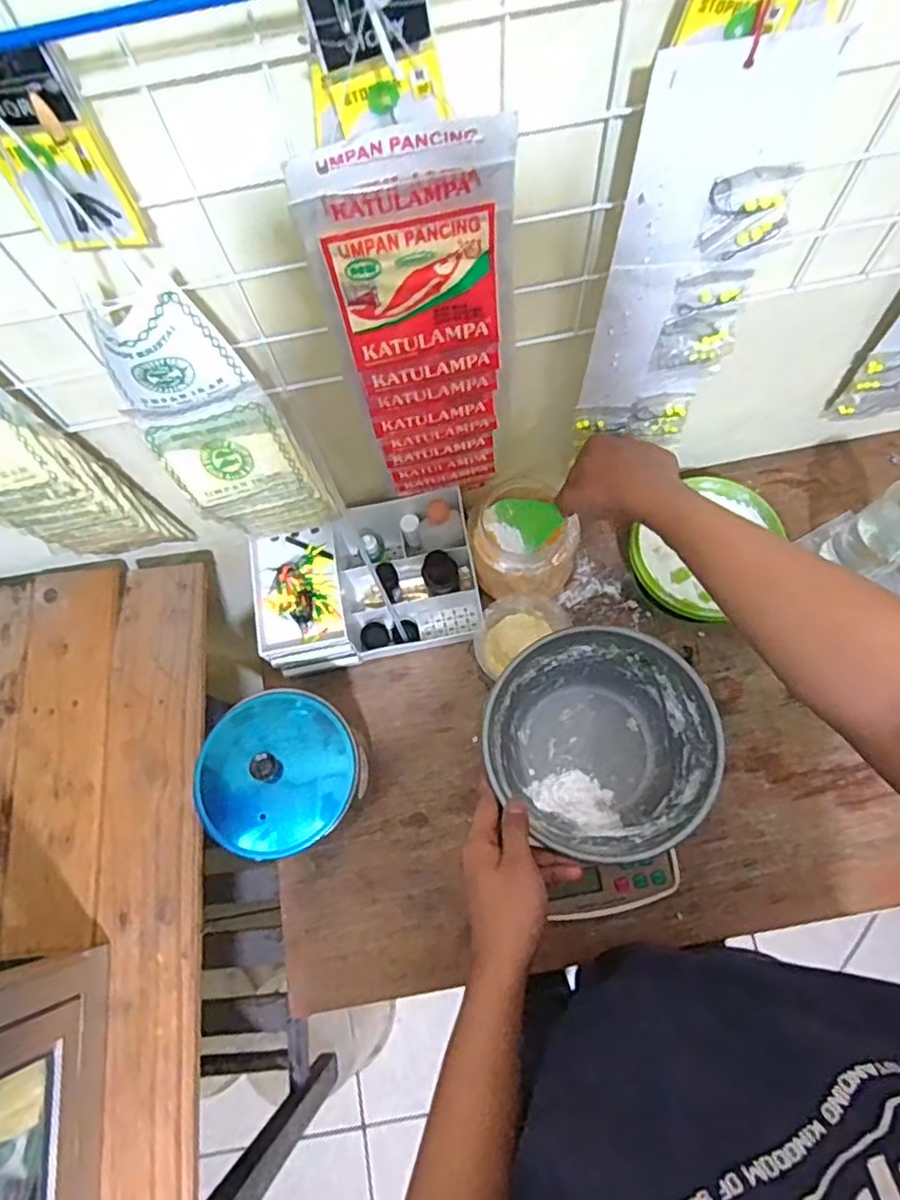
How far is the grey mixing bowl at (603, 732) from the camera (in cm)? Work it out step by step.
Endpoints: (481, 748), (726, 748)
Real span ≈ 22.5 cm
Span in pixels = 726 - 481 = 245 px
Focal length ≈ 670 px
Distance = focal length · real span / span in pixels = 670 · 22.5 / 245 = 61.5 cm
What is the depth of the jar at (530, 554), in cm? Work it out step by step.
Endpoints: (524, 481), (524, 596)
Real span ≈ 12.3 cm
Span in pixels = 596 - 481 = 115 px
Distance = focal length · real span / span in pixels = 670 · 12.3 / 115 = 71.7 cm
